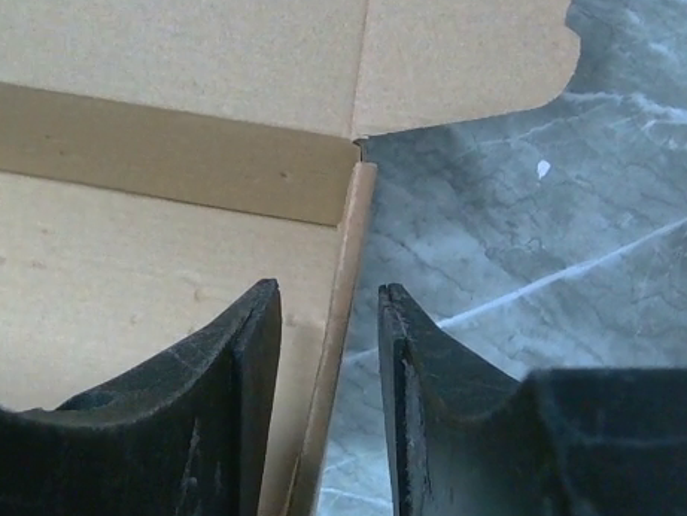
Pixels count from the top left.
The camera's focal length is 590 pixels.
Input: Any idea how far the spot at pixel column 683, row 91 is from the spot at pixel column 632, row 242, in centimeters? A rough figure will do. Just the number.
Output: 5
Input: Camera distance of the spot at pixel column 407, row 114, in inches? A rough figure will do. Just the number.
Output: 5
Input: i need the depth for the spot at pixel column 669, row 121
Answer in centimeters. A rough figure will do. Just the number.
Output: 18
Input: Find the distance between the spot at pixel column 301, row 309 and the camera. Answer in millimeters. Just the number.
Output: 186
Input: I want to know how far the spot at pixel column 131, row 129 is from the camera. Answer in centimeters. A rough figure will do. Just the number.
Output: 14
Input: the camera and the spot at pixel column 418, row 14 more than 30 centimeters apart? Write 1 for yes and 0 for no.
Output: 0
